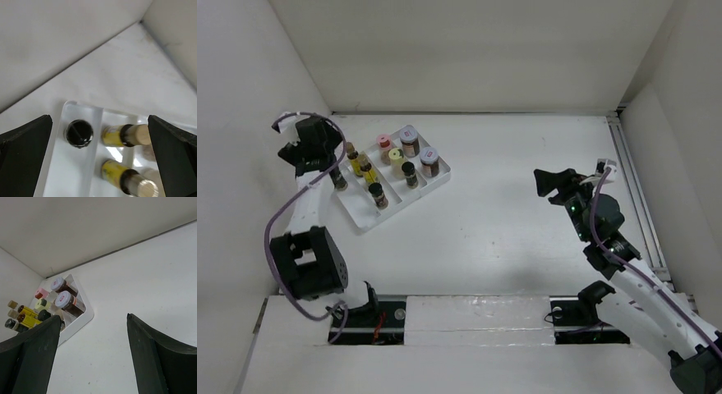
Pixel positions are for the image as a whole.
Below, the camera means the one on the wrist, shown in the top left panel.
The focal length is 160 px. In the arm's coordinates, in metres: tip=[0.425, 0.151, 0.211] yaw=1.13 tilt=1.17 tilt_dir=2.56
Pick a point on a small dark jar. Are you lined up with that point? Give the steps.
Small dark jar: at (79, 132)
Spot straight below the gripper: (80, 128)
Error right in the image ≈ -0.002 m
Error up in the image ≈ -0.005 m
Image right, in the arm's axes = (cos(yaw), sin(yaw)) = (cos(1.13), sin(1.13)) = (0.427, 0.904)
Image up, in the arm's axes = (-sin(yaw), cos(yaw)) = (-0.904, 0.427)
Move = error right * image right + error up * image up = -0.002 * (0.427, 0.904) + (-0.005) * (-0.904, 0.427) = (0.004, -0.004) m
Target = tip + move = (0.425, 0.151) + (0.004, -0.004) = (0.429, 0.147) m
Length of the move = sqrt(0.004^2 + (-0.004)^2) = 0.006 m
Lined up (within 0.02 m)? 0.006 < 0.02, so yes
